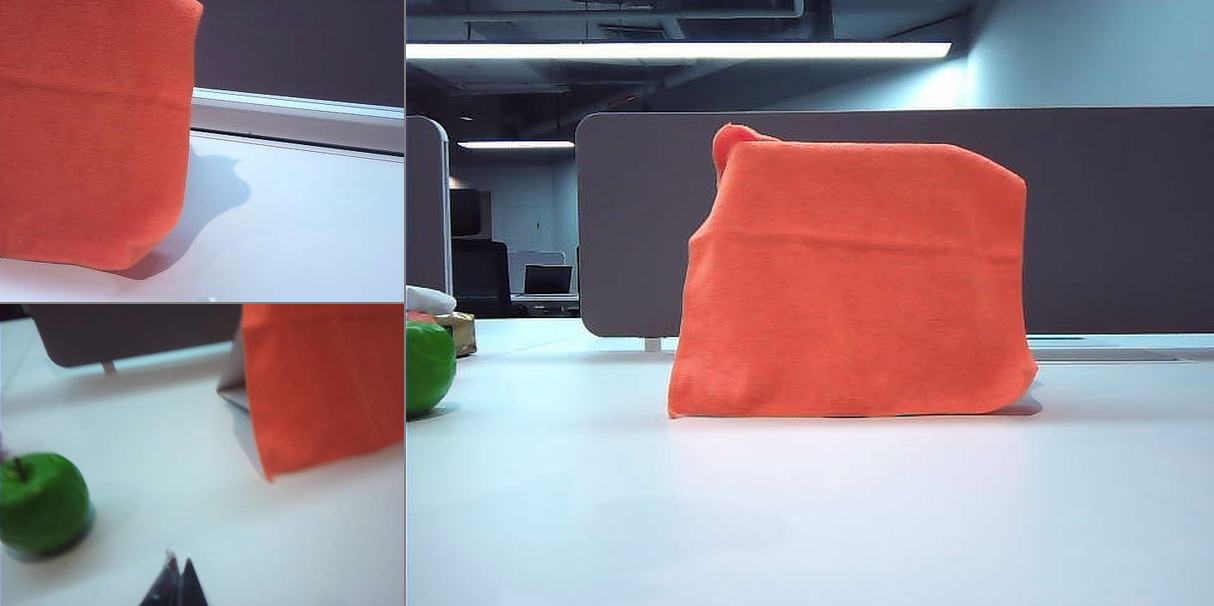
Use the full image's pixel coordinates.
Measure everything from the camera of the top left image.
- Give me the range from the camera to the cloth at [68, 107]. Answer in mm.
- 314 millimetres
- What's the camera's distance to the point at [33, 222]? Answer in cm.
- 33.4 centimetres
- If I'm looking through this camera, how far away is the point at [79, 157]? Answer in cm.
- 32.0 centimetres
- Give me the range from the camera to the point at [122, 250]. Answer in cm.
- 31.2 centimetres
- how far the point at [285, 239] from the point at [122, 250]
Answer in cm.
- 14.2 centimetres
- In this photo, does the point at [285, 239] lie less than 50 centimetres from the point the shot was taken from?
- Yep
